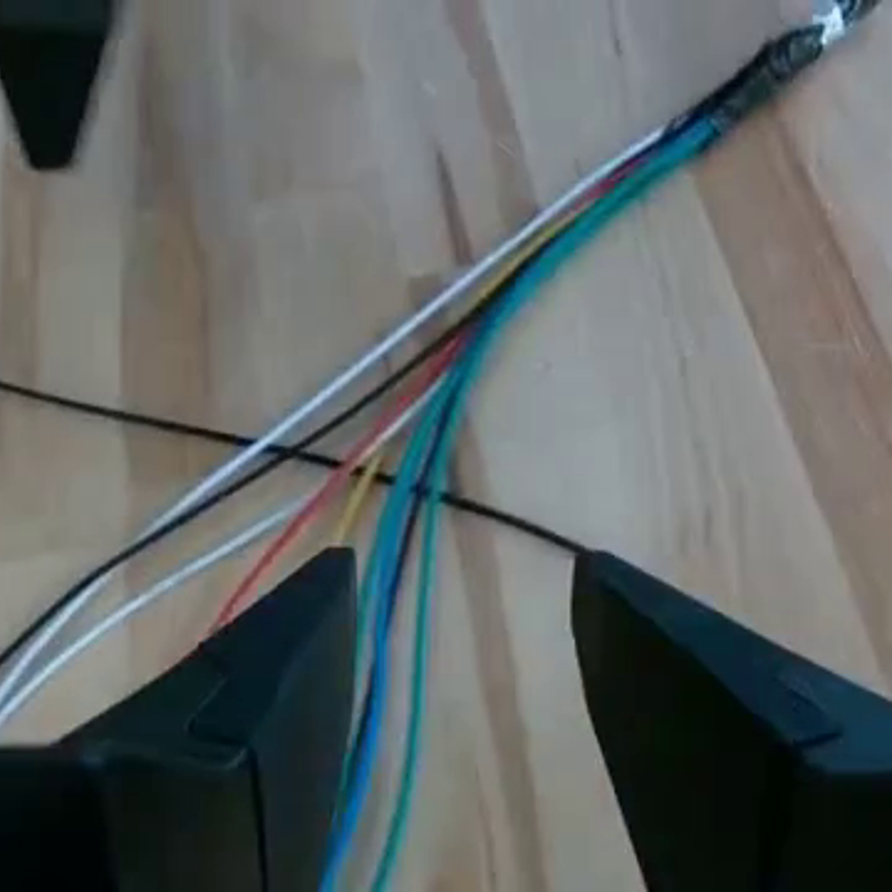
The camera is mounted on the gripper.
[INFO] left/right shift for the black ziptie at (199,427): 6.7 centimeters left.
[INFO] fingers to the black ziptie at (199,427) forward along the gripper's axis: 12.0 centimeters.
